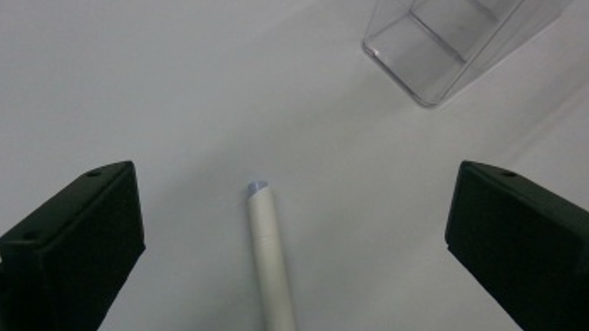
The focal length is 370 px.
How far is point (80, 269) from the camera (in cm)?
7.1
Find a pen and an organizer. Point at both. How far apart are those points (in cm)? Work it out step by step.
Pen: at (274, 286), depth ≈ 16.7 cm
Organizer: at (442, 43), depth ≈ 21.8 cm
Difference across the image ≈ 16.6 cm
Depth difference = 21.8 − 16.7 = 5.1 cm
Straight-line distance = √(difference across the image² + depth difference²) = √(16.6² + 5.1²) = 17.4 cm
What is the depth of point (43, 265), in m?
0.061
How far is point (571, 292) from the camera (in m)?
0.065
